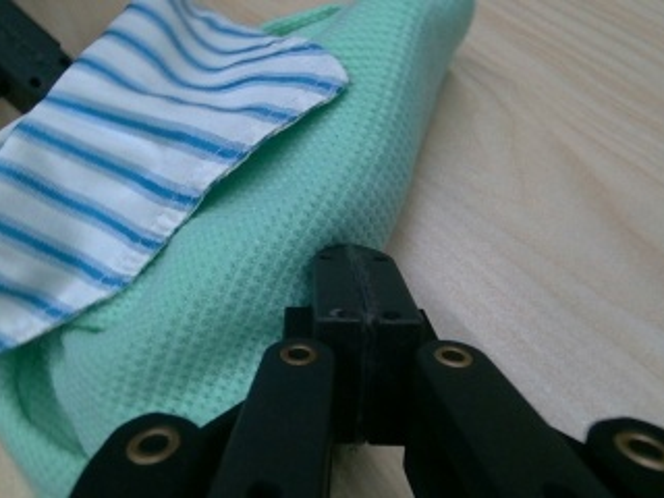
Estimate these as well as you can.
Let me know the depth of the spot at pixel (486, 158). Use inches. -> 5.6 inches
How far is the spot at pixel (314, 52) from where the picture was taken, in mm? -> 113 millimeters
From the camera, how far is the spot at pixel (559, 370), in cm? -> 11.1 centimeters
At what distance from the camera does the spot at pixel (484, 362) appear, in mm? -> 68 millimeters
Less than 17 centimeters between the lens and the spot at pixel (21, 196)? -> Yes
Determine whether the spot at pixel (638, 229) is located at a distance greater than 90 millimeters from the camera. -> Yes
